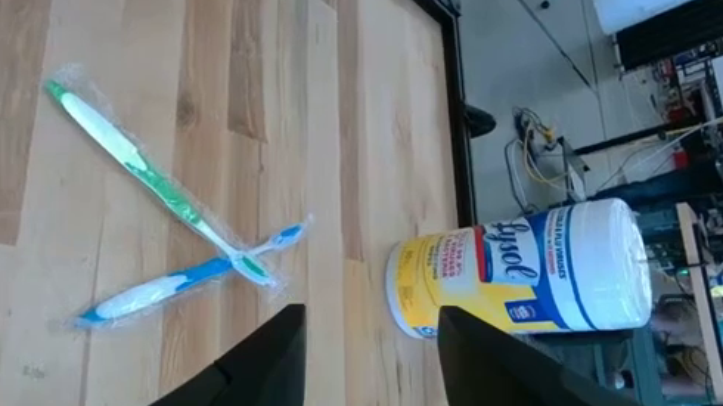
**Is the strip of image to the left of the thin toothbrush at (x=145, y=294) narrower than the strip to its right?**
yes

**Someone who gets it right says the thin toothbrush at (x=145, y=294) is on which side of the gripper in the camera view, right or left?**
left

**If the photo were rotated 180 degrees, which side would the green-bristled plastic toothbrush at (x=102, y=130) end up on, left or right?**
right

